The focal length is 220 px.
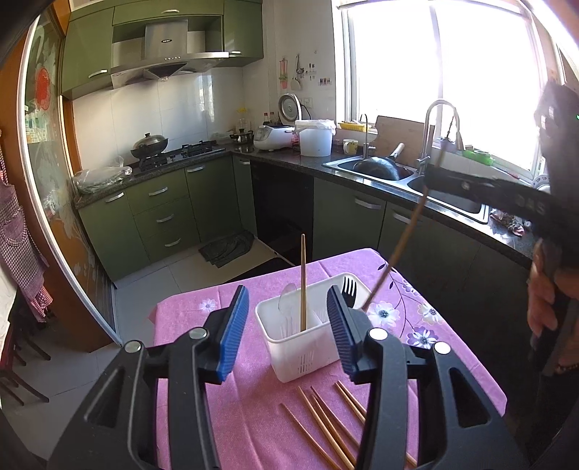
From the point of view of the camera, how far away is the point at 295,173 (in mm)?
1143

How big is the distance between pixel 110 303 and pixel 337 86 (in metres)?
2.236

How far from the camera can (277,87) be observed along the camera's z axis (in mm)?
1660

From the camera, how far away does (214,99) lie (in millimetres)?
1795

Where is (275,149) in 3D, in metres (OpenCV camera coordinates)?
(-0.082, -0.607, 1.456)

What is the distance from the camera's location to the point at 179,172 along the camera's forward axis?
4.661 ft

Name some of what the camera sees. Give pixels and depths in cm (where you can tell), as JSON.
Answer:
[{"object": "white utensil caddy", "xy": [302, 347], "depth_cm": 24.3}, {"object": "black plastic fork", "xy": [349, 285], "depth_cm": 29.8}, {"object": "desk", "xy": [188, 325]}, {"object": "clear plastic spoon", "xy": [286, 298]}]

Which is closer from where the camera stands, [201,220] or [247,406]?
[247,406]

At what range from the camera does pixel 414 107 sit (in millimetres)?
1046

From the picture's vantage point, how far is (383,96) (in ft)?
3.853

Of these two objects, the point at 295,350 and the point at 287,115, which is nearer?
the point at 295,350

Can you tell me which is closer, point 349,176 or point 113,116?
point 349,176

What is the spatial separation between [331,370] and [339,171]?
851mm

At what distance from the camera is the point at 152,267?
62.20 inches

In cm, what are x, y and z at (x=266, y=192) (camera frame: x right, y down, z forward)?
(-13.3, -29.7, 144.3)

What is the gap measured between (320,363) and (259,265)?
138.4 cm

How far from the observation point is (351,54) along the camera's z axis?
115.7 centimetres

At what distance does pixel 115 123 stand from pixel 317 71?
5.591 ft
